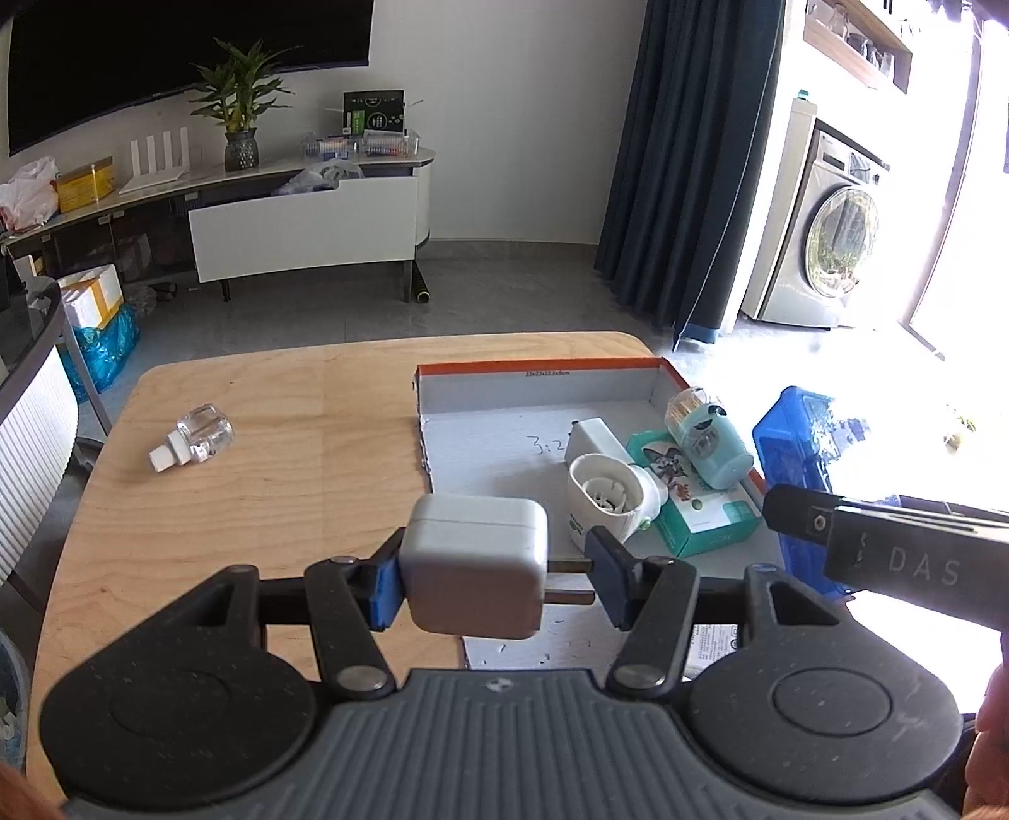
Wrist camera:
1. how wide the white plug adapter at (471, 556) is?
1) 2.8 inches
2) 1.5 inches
2
